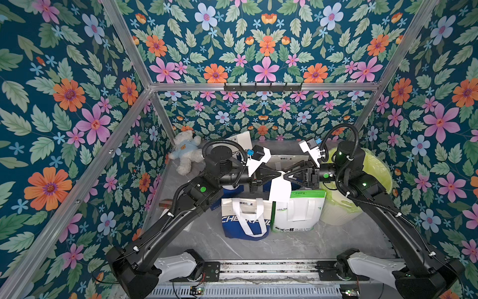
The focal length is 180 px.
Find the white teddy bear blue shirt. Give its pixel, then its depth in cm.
(186, 149), 107.1 cm
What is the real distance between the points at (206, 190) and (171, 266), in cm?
26.2
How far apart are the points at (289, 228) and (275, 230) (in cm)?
7.1
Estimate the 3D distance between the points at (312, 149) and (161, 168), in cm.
94.4
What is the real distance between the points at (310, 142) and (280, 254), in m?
0.54
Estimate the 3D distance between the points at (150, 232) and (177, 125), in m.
0.87
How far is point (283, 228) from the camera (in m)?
0.80
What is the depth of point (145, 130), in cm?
95.7
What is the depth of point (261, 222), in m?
0.70
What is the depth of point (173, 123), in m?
1.16
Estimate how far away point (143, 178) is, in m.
0.94
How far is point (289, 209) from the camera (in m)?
0.73
